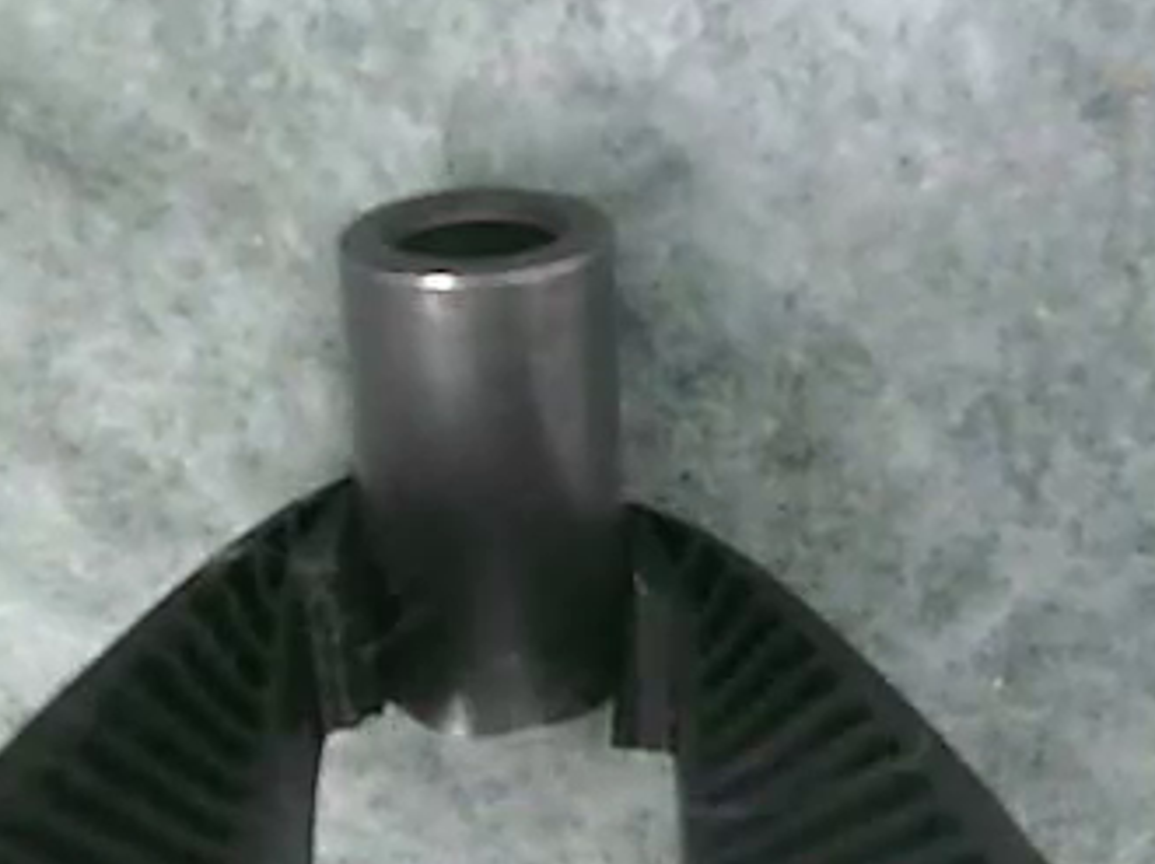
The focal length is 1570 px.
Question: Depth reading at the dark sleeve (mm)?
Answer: 103 mm.

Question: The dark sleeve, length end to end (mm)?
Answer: 38 mm.

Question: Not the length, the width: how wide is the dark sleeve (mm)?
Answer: 18 mm.

